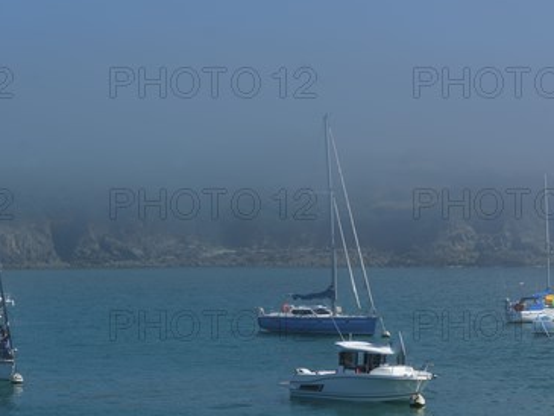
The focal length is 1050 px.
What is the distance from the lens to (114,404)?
5235 centimetres

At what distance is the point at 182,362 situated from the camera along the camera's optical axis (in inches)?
2790

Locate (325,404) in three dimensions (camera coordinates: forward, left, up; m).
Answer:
(50.21, -2.34, -9.47)

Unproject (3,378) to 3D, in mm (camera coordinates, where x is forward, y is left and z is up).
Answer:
(58452, 15379, -9614)

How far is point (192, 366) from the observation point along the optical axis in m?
68.1

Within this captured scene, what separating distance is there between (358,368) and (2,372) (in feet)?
68.6

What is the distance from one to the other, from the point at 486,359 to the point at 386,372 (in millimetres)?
23640

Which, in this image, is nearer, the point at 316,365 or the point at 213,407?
the point at 213,407

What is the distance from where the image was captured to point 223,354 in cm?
7511

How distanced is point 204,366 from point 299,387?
17.6m

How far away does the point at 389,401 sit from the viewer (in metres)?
49.9

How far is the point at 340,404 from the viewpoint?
50097 mm

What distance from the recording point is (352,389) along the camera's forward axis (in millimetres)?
49854

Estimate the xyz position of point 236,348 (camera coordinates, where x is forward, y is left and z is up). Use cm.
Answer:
(7937, 312, -1069)

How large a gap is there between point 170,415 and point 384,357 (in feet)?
34.9

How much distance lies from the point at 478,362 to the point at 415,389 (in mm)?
21193

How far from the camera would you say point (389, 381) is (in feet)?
162

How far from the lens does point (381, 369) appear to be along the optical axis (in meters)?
50.1

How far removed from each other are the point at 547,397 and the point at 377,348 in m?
10.6

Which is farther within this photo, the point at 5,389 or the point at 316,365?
the point at 316,365
